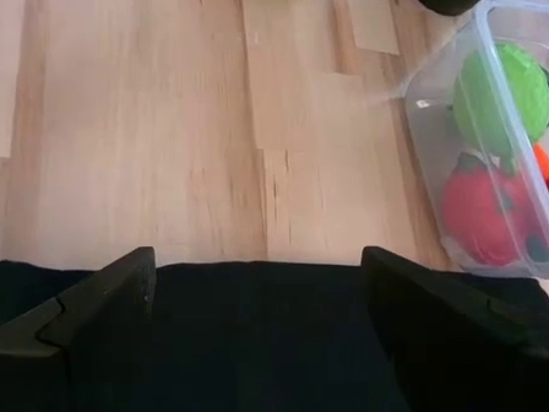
Before grasping, the arm should get the light green toy into the image centre. Should the camera yaw left or right? Answer: right
To push the light green toy away from the gripper, which side of it should your hand go on, left or right, as seen from the camera? Answer: left
Which side edge of the frame is the red fruit @ 477,215 farthest from: right or left? Answer: left
